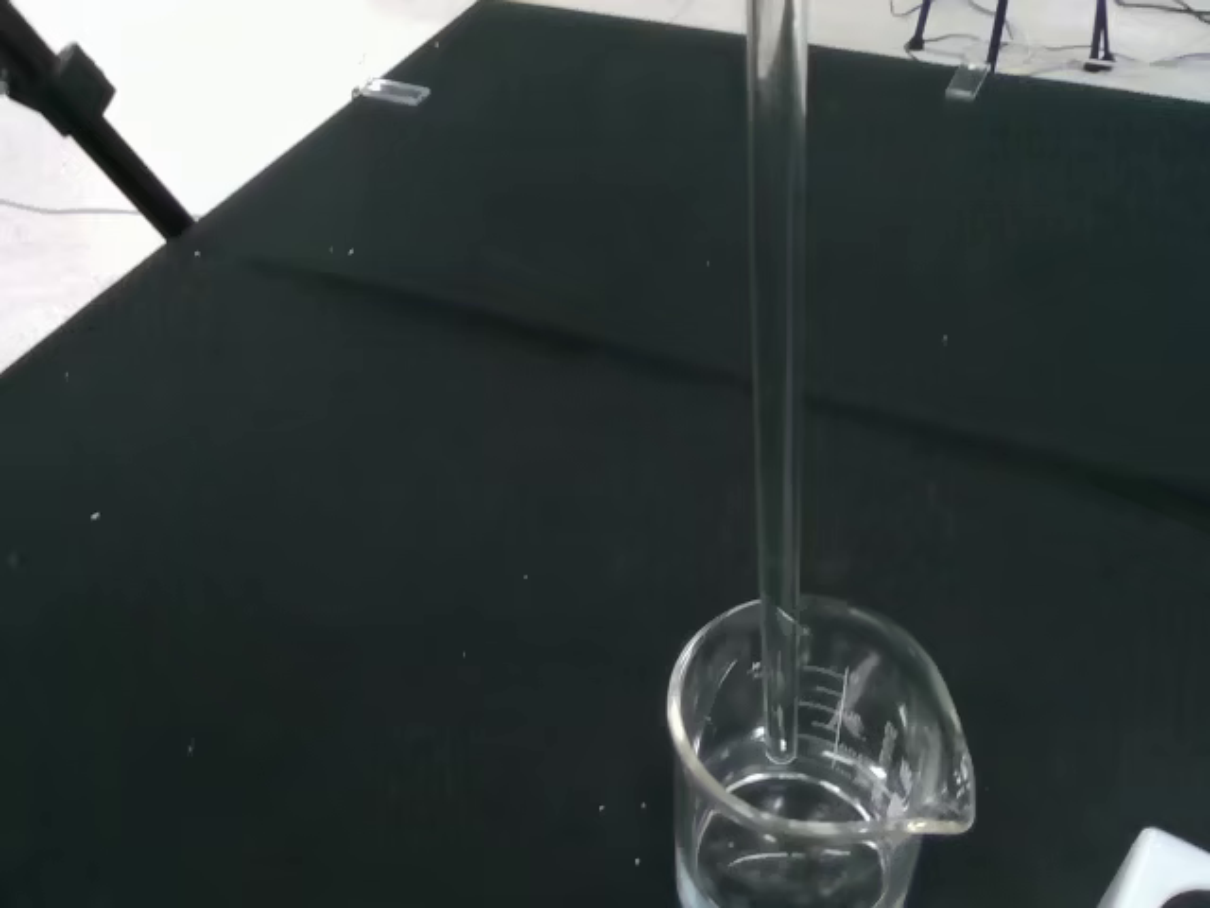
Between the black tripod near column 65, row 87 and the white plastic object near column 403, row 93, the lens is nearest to the black tripod.
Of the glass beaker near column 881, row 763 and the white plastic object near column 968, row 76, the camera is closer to the glass beaker.
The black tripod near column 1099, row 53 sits 219.0 centimeters from the camera.
